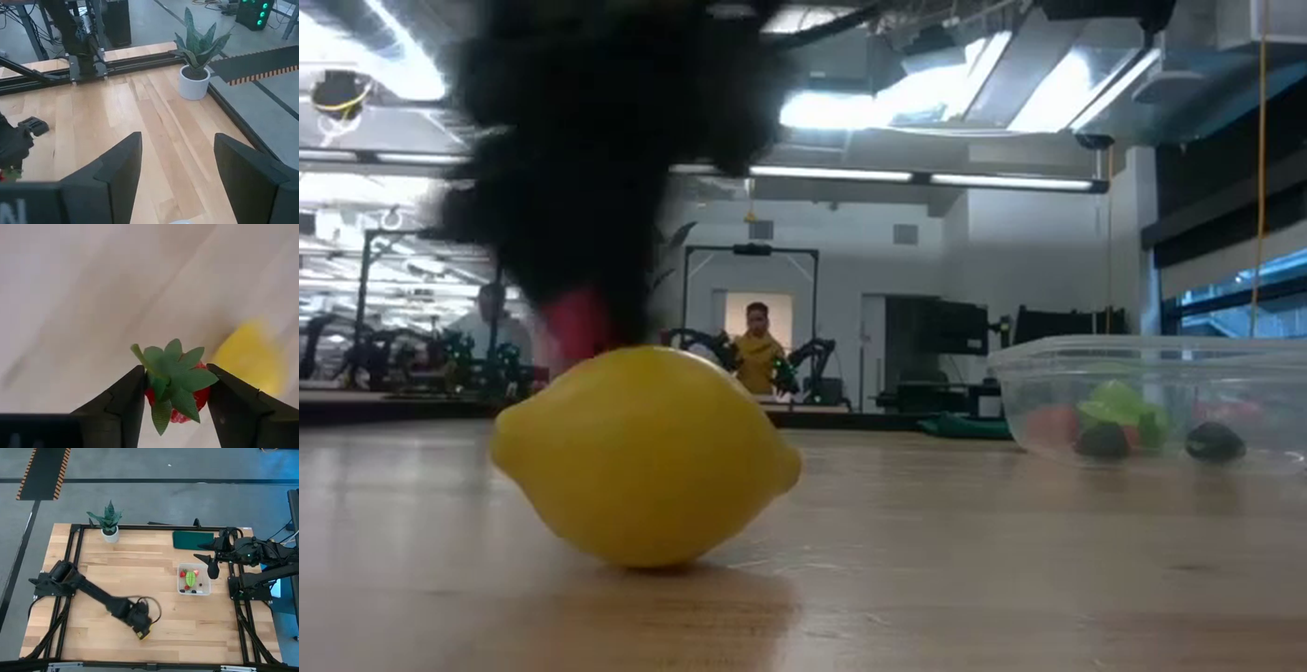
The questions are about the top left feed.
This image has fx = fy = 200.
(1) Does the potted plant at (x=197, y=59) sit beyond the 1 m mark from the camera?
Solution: No
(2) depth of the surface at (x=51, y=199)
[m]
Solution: That's 0.036 m.
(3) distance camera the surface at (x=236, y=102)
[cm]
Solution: 196.6 cm.
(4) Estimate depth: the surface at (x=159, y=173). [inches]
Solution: The depth is 18.1 in.
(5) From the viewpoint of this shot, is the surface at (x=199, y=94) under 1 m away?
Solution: Yes
